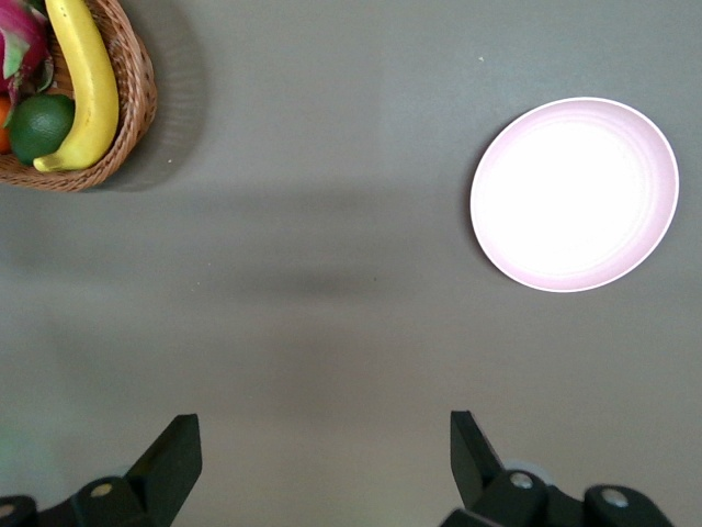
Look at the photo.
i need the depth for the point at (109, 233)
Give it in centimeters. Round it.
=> 55 cm or so.
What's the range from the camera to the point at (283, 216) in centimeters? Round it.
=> It's about 51 cm away.
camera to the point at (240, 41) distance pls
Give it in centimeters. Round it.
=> The camera is 46 cm from the point at (240, 41).
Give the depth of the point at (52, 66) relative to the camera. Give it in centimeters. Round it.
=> I'd say 49 cm.
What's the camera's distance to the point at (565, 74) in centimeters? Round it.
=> Roughly 42 cm.
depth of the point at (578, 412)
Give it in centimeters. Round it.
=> I'd estimate 51 cm.
